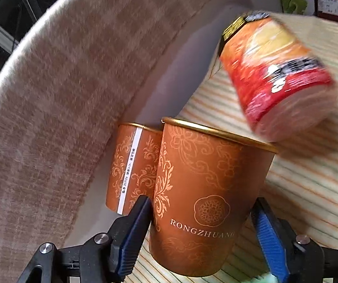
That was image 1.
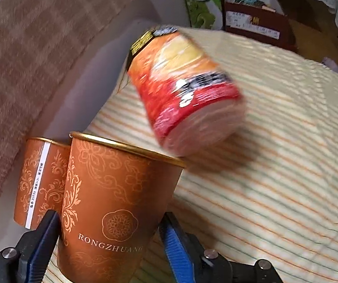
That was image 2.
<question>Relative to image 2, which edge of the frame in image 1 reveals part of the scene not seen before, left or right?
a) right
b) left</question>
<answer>b)</answer>
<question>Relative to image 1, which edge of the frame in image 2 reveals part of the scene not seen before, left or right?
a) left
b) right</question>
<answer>b)</answer>
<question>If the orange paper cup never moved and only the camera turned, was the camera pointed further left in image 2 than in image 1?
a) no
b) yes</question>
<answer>a)</answer>
